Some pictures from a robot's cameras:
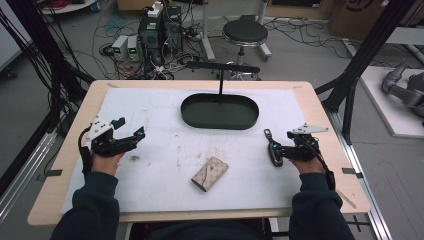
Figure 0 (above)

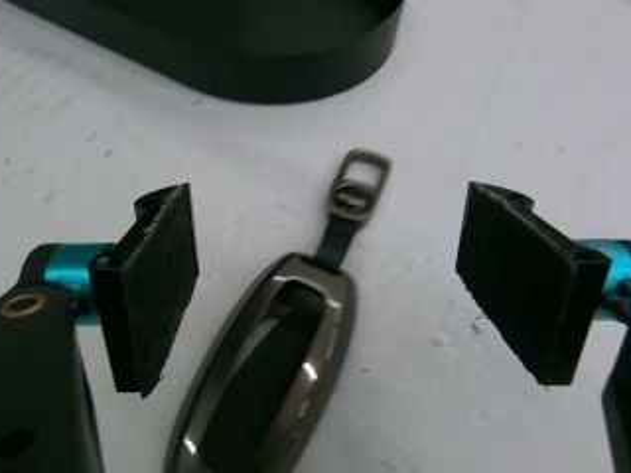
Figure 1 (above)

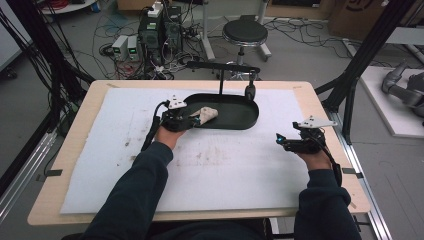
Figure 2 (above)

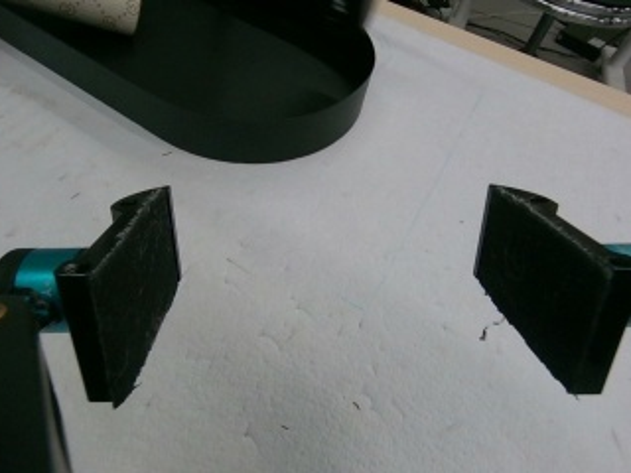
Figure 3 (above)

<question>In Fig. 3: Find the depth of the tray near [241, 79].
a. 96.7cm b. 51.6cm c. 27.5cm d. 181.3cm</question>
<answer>c.</answer>
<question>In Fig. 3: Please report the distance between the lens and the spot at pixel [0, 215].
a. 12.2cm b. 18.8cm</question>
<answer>b.</answer>
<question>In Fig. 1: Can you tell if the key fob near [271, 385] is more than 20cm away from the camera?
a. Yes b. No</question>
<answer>b.</answer>
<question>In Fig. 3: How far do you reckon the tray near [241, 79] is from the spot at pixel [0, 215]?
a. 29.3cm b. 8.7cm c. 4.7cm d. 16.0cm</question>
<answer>d.</answer>
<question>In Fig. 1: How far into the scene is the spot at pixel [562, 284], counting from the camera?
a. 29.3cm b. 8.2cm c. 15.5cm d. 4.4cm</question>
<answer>b.</answer>
